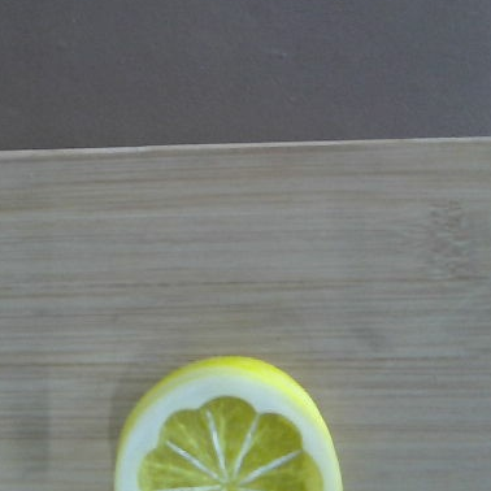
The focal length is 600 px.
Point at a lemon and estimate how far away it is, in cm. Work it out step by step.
Pixel: (225, 442)
Edges: (121, 439), (330, 439)
Size in the image = 330 − 121 = 209 px
Real size ≈ 5.6 cm
Distance from the camera = focal length × real size ÷ size in the image = 600 × 5.6 ÷ 209 = 16.1 cm
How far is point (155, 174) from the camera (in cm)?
18.5
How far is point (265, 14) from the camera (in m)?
0.208
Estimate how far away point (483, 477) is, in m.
0.172
